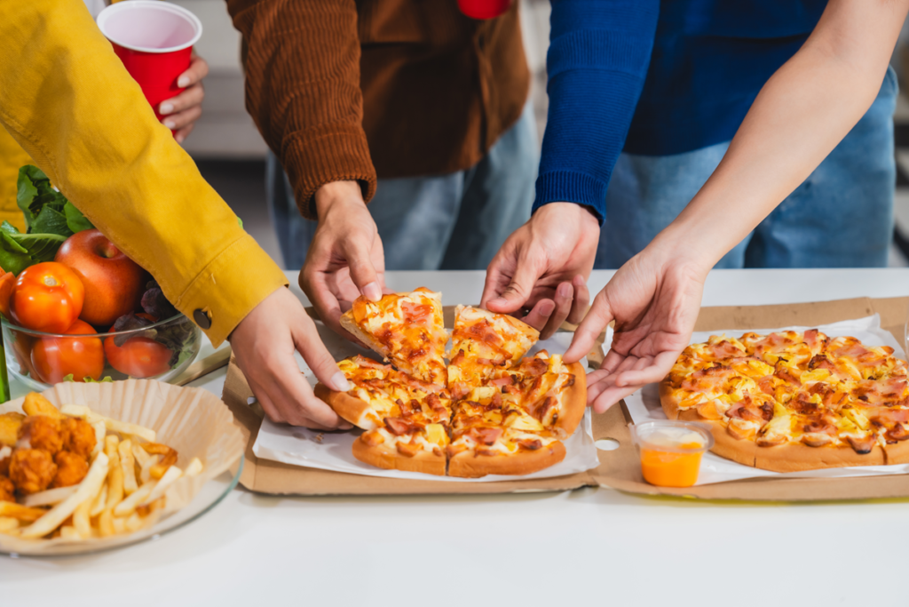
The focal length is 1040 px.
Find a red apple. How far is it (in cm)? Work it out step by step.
Pixel: (103, 276)
Edge pixels: (76, 233), (125, 313)
Span in the image = √((125 - 76)² + (313 - 233)²) = 94 px
Physical span ≈ 8.6 cm
Distance = focal length × physical span / span in the image = 1040 × 8.6 / 94 = 95.1 cm
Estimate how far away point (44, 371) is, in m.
0.935
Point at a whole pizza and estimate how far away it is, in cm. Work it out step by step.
Pixel: (454, 392)
Edge pixels: (339, 363), (579, 421)
Span in the image = √((579 - 339)² + (421 - 363)²) = 247 px
Physical span ≈ 23.4 cm
Distance = focal length × physical span / span in the image = 1040 × 23.4 / 247 = 98.5 cm
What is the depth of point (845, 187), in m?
1.385
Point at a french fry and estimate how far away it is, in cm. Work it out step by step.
Pixel: (109, 422)
Edge pixels: (63, 407), (154, 437)
Span in the image = √((154 - 63)² + (437 - 407)²) = 96 px
Physical span ≈ 7.8 cm
Distance = focal length × physical span / span in the image = 1040 × 7.8 / 96 = 84.5 cm
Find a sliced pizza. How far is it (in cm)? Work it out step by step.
Pixel: (383, 394)
Edge pixels: (315, 387), (448, 403)
Span in the image = √((448 - 315)² + (403 - 387)²) = 134 px
Physical span ≈ 12.6 cm
Distance = focal length × physical span / span in the image = 1040 × 12.6 / 134 = 97.8 cm
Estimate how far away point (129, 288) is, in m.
0.965
